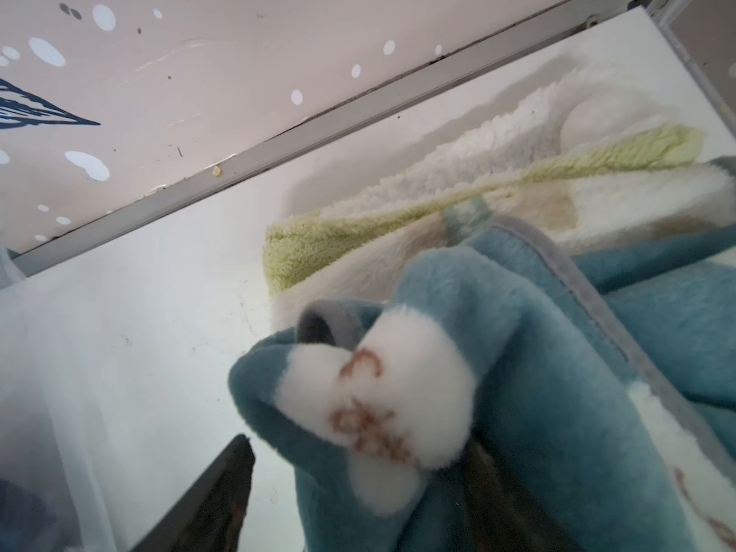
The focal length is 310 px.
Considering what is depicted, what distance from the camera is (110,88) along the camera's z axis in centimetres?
18.8

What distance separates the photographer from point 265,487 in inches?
7.34

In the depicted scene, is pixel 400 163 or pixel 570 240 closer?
pixel 570 240

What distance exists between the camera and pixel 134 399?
0.661ft

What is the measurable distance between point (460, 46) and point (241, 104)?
18.4 centimetres

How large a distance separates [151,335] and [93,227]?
0.105 metres

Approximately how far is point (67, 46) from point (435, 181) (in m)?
0.224

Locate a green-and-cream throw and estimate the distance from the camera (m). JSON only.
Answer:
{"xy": [313, 247], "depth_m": 0.174}

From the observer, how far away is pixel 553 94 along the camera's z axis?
20.5 centimetres

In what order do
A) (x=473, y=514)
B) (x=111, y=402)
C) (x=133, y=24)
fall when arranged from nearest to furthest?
(x=473, y=514) < (x=133, y=24) < (x=111, y=402)

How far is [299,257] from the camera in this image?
17.5 cm

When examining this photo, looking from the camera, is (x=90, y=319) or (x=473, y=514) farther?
(x=90, y=319)

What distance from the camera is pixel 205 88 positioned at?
210 mm

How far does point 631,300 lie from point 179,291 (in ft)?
0.811

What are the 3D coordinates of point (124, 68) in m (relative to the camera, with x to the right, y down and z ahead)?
(-0.151, -0.119, 0.182)

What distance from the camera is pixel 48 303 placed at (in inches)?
8.59

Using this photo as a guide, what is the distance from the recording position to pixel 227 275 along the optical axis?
21.4cm

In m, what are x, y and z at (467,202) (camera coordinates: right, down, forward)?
(0.048, -0.033, 0.153)
